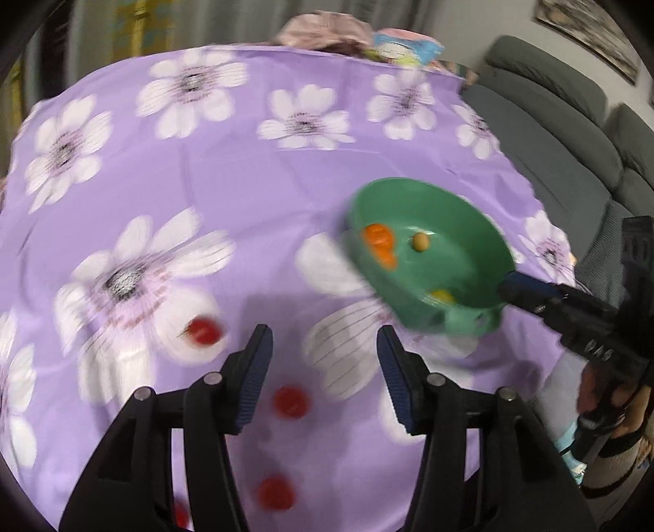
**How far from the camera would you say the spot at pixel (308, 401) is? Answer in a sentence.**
As far as I can tell, the spot at pixel (308, 401) is 0.171 meters from the camera.

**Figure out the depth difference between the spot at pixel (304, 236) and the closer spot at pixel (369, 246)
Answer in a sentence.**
The extra depth of the spot at pixel (304, 236) over the spot at pixel (369, 246) is 0.058 meters.

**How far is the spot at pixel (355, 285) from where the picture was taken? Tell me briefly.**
The spot at pixel (355, 285) sits 0.237 meters from the camera.

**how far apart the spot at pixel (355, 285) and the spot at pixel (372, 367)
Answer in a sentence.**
The distance of the spot at pixel (355, 285) from the spot at pixel (372, 367) is about 0.078 meters.

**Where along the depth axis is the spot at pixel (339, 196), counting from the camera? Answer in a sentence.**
The camera sees the spot at pixel (339, 196) at a depth of 0.376 meters.

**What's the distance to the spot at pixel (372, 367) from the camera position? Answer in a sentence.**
The distance from the camera to the spot at pixel (372, 367) is 0.205 meters.

